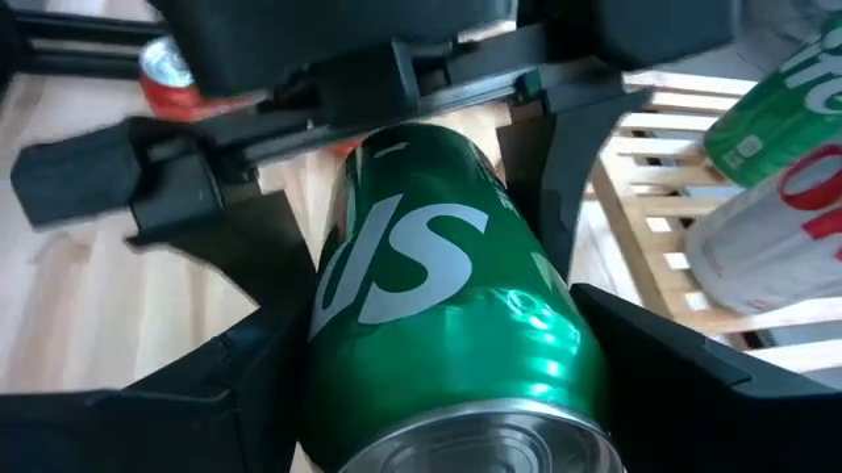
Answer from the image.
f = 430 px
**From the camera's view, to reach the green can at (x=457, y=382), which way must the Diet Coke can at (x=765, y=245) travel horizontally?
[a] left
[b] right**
a

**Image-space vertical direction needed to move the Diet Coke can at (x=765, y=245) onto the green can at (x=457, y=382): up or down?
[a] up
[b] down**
b

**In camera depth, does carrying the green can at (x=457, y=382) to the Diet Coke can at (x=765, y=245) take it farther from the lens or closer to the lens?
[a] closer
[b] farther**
b

